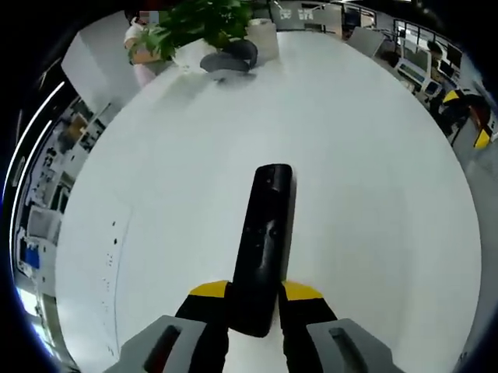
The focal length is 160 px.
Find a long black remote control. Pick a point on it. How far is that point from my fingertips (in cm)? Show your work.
Where the fingertips would meet: at (254, 263), depth ~ 12.4 cm
Long black remote control: at (253, 289), depth ~ 10.2 cm
Forward = object depth - fingertip depth = 10.2 - 12.4 = -2.2 cm
Right of the fingertips ~ 0.0 cm
Down from the fingertips ~ 1.1 cm
Distance = sqrt(forward**2 + right**2 + down**2) = sqrt((-2.2)**2 + 0.0**2 + 1.1**2) = 2.5 cm
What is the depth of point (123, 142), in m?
0.297
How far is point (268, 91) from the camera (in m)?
0.246
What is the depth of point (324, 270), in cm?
12.1
